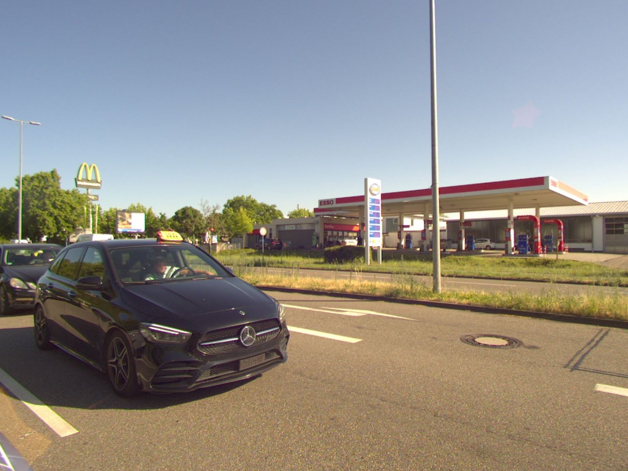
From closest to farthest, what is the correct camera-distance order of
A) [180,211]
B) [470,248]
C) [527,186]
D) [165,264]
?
[165,264]
[527,186]
[470,248]
[180,211]

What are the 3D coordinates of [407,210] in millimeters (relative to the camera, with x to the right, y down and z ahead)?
(10975, -2858, 48254)

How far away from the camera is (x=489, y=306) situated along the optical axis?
8501 millimetres

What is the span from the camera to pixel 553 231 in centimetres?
4092

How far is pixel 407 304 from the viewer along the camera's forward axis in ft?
30.7

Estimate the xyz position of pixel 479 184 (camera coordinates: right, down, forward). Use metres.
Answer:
(13.61, -4.08, 33.79)

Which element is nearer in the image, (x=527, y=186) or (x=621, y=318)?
(x=621, y=318)

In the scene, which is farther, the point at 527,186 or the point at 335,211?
the point at 335,211

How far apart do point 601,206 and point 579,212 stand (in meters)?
5.99

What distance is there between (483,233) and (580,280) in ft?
132

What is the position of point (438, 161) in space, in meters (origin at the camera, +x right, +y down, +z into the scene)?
(2.96, -1.70, 9.77)

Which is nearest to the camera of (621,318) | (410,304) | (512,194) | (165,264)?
(165,264)

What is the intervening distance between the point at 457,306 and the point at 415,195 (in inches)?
1190

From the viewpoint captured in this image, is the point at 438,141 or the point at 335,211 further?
the point at 335,211

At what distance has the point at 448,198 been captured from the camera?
117 ft

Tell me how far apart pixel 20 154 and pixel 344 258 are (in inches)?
981

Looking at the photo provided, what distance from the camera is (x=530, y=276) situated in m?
19.4

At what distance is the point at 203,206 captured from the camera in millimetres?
46465

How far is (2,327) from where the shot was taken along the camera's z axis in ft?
24.8

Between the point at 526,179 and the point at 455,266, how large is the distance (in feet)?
32.2

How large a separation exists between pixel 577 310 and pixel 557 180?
29.0 m

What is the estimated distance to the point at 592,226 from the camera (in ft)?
157

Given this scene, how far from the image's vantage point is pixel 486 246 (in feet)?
175
